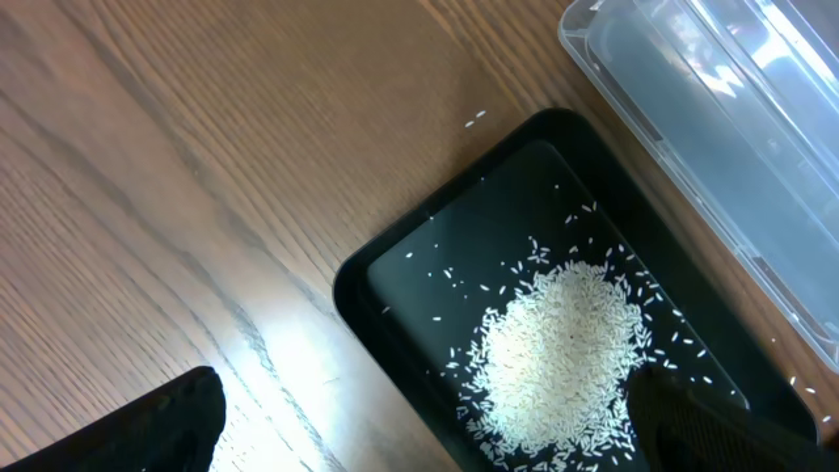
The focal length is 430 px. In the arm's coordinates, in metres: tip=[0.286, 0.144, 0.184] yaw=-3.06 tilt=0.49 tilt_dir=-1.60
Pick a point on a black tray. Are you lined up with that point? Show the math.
Black tray: pixel (548, 172)
Where the gripper would land: (403, 297)
Error right in the image ~ 0.097 m
Error up in the image ~ 0.085 m
Image right, in the arm's axes = (cos(yaw), sin(yaw)) = (cos(-3.06), sin(-3.06)) = (-0.997, -0.082)
Image up, in the arm's axes = (-sin(yaw), cos(yaw)) = (0.082, -0.997)
Move = error right * image right + error up * image up = 0.097 * (-0.997, -0.082) + 0.085 * (0.082, -0.997) = (-0.090, -0.093) m
Target = tip + move = (0.286, 0.144) + (-0.090, -0.093) = (0.196, 0.051) m
Length of the move = sqrt((-0.090)**2 + (-0.093)**2) = 0.129 m
Lined up (within 0.02 m)? 0.129 >= 0.02, so no
